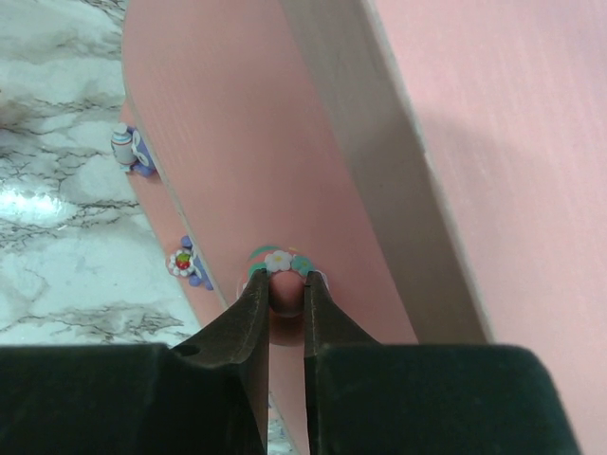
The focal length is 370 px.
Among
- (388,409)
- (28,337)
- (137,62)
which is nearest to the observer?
(388,409)

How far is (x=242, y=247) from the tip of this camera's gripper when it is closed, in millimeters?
62

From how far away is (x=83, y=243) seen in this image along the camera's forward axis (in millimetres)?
339

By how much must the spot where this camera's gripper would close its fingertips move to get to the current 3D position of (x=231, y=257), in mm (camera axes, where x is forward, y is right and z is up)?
(52, -34, 5)

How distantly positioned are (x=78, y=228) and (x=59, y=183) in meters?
0.044

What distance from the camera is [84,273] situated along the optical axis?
13.33 inches

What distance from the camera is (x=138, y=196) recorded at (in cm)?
33.7

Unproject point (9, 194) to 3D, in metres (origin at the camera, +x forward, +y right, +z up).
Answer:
(0.316, -0.254, 0.030)

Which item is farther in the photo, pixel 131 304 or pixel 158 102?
pixel 131 304

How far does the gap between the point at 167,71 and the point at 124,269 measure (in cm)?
22.6

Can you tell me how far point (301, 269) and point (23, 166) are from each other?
30.1cm

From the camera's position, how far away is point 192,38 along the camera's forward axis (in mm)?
195

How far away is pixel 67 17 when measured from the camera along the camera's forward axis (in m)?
0.339

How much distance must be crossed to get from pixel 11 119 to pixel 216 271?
0.266m

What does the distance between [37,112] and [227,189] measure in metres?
0.247

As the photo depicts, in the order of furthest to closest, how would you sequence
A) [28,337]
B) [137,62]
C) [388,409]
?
[28,337] → [137,62] → [388,409]

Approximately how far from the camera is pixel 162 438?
4.1cm

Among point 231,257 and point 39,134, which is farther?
point 39,134

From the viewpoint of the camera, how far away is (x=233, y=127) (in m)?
0.203

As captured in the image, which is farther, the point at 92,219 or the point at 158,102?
the point at 92,219

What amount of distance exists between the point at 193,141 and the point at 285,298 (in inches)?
4.01

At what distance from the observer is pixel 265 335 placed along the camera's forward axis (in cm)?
10.3

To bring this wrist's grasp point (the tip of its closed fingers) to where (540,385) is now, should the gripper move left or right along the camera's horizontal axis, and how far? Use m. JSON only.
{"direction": "right", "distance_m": 0.026}

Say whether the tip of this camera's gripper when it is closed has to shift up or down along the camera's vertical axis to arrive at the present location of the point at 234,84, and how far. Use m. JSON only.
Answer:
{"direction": "up", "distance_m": 0.099}

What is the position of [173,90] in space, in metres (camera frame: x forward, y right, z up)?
(0.190, -0.068, 0.072)

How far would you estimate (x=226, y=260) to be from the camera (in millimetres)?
200

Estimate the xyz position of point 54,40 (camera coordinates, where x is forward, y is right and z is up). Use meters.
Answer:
(0.334, -0.229, 0.172)
